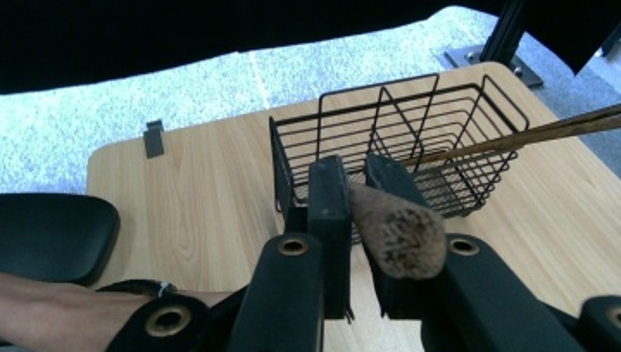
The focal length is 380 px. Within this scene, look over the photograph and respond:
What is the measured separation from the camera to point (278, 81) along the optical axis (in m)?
1.476

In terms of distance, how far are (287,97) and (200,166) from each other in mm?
1023

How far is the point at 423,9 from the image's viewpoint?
4.713ft

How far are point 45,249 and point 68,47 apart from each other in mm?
954

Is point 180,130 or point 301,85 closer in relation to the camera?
point 180,130

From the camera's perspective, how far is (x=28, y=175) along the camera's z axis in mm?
1207

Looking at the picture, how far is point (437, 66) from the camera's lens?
61.06 inches

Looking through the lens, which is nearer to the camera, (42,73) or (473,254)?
(473,254)

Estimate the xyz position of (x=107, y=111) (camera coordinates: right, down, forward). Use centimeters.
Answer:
(-73.9, -23.7, 137.5)

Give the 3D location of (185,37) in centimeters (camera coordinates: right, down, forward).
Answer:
(-39.6, -44.1, 118.2)

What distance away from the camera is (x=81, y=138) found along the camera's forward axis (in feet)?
4.246

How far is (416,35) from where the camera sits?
5.468 ft

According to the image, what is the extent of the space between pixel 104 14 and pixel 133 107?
1.364 feet

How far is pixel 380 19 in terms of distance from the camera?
4.602ft

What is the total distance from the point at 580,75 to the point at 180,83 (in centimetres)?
167.3

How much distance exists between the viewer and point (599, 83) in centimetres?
152.3

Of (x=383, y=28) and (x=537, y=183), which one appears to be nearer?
(x=537, y=183)
